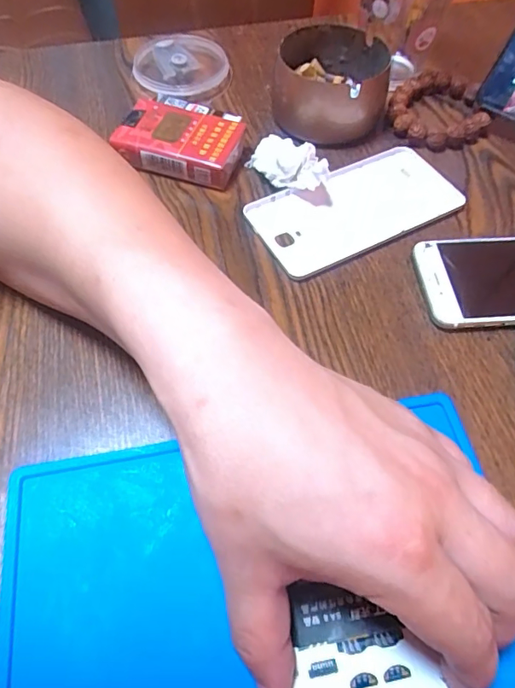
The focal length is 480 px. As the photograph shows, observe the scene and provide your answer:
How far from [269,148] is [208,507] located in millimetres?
269

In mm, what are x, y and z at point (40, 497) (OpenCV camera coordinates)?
(-105, 74, 233)

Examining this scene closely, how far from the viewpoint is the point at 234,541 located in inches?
6.70

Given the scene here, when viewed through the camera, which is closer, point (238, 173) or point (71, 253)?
point (71, 253)

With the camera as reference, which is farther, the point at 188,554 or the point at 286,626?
the point at 188,554

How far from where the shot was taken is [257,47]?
17.48 inches

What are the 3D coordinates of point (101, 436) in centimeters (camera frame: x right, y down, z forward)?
(-8.1, 4.8, 25.1)

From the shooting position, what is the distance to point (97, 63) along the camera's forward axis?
44.2 centimetres

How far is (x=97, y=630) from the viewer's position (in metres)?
0.206

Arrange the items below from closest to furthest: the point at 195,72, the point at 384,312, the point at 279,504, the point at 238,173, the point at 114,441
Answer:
the point at 279,504
the point at 114,441
the point at 384,312
the point at 238,173
the point at 195,72

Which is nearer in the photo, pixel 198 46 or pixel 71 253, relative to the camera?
pixel 71 253

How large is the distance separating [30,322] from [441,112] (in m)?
0.356

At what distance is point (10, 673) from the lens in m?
0.198

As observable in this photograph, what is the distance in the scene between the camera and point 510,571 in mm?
165

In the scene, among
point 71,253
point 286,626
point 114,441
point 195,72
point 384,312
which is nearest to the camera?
point 286,626

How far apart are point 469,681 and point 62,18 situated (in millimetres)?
1406

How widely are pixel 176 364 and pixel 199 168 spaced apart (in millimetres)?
209

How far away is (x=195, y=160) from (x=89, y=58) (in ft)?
0.673

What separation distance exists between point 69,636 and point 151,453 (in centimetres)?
8.3

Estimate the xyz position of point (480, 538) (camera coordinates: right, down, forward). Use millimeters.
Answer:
(77, 67, 166)

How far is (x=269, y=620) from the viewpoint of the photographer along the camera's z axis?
0.176 metres

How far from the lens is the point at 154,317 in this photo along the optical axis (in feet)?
0.605

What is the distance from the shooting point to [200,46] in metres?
0.440
